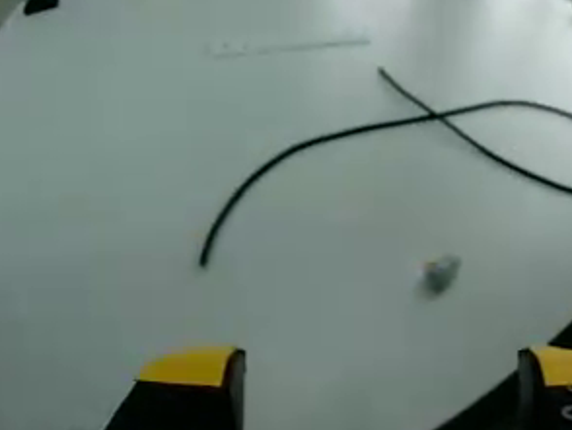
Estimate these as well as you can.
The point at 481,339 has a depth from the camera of 10.9 in.
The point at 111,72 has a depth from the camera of 21.8 in.
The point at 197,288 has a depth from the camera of 12.1 in.
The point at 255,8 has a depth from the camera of 31.5 in.
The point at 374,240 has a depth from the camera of 13.8 in.
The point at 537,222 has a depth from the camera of 14.6 in.
